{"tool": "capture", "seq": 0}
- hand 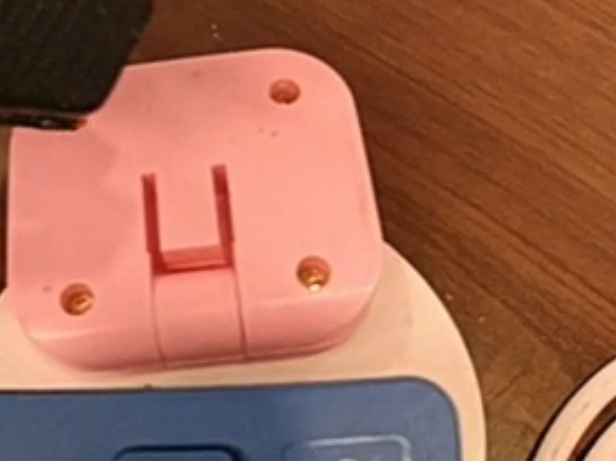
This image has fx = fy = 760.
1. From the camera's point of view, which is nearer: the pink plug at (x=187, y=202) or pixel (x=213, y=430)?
pixel (x=213, y=430)
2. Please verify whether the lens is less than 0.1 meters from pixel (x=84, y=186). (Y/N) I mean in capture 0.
N
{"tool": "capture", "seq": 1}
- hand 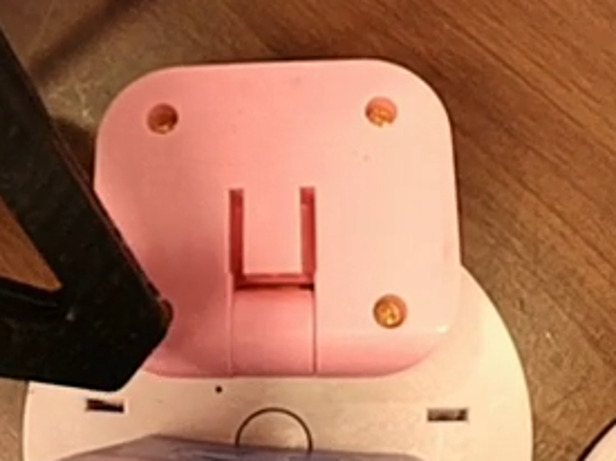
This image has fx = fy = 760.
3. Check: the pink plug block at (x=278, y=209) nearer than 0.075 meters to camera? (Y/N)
N
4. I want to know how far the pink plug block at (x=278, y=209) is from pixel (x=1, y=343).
0.055 meters
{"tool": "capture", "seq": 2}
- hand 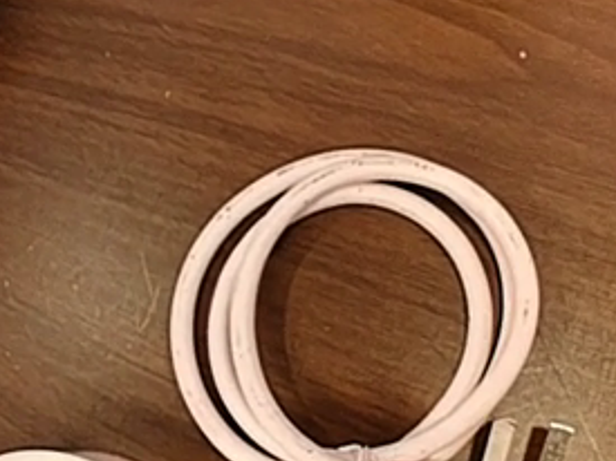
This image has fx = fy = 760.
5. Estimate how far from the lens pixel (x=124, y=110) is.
0.262 meters
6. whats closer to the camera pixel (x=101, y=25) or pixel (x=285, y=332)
pixel (x=285, y=332)
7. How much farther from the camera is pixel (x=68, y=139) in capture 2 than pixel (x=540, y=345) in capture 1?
0.091 meters
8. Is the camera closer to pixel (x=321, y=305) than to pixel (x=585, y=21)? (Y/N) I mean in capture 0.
Y
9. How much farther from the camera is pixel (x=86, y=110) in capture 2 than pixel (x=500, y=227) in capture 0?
0.084 meters
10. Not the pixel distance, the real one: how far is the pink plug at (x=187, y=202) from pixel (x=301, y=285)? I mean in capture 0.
0.025 meters
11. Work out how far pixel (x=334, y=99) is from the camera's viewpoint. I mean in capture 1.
0.138 meters
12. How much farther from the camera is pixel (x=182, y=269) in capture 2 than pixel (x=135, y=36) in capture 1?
0.043 meters
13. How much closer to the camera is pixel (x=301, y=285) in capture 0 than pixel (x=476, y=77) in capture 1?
0.059 meters
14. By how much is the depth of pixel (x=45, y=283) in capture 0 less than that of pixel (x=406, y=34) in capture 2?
0.125 meters
